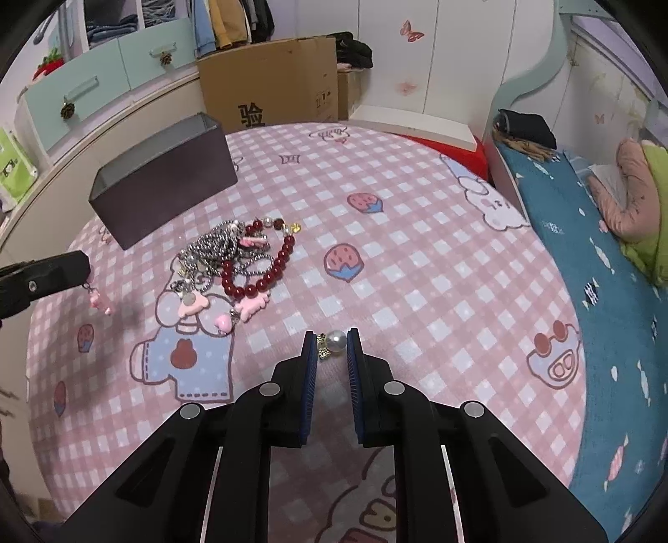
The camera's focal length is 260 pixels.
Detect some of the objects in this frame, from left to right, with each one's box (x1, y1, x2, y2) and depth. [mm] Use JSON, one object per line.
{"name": "gray open box", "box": [89, 113, 238, 250], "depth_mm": 193}
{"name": "silver bead necklace", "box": [170, 220, 274, 298], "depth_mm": 174}
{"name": "pink charm", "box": [177, 291, 210, 319], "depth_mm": 157}
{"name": "brown cardboard box", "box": [197, 37, 338, 133], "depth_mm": 639}
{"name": "pink charm", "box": [214, 313, 233, 335], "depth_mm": 144}
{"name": "pink charm", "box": [234, 292, 269, 322], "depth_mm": 151}
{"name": "pink charm", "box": [240, 237, 267, 247], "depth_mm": 174}
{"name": "brown cardboard box", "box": [338, 70, 364, 120], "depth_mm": 947}

